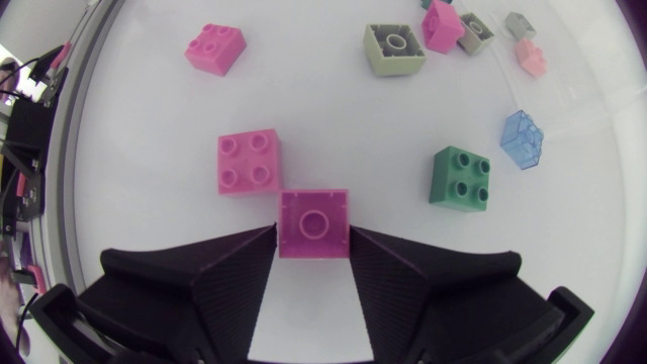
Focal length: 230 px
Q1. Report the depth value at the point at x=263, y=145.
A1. 112 millimetres

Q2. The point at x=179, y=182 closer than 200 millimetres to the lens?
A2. yes

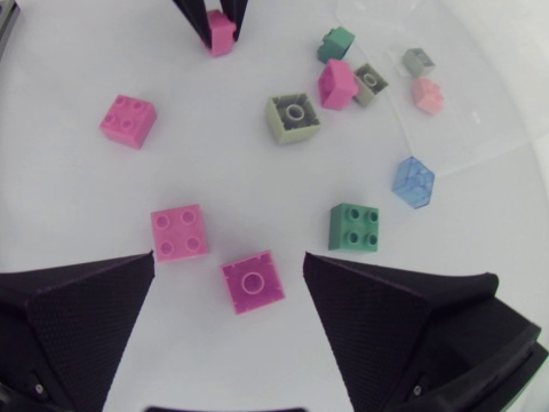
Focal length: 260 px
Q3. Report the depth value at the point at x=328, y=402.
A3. 161 millimetres

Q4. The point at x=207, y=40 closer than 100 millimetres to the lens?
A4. no

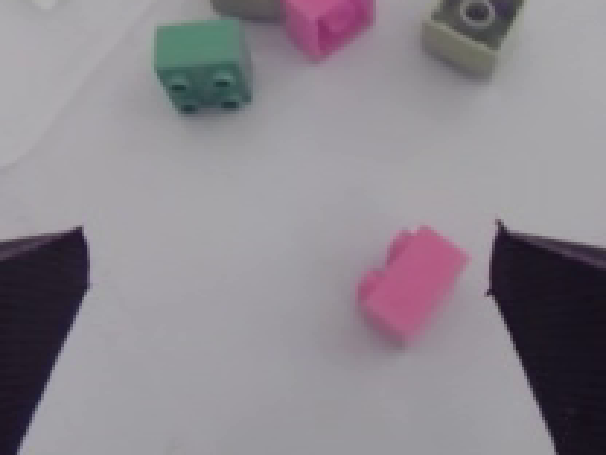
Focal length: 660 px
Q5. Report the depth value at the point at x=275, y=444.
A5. 218 millimetres

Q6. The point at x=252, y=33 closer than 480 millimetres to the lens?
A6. yes

